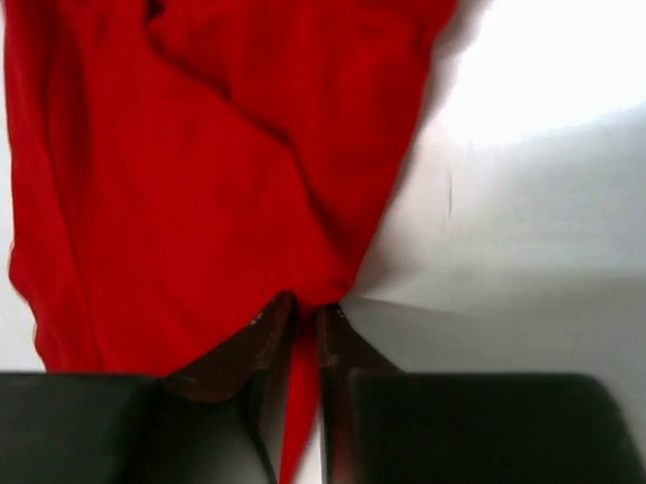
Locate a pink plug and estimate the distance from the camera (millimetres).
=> No pink plug in view, so I can't say.
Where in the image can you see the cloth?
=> (166, 184)
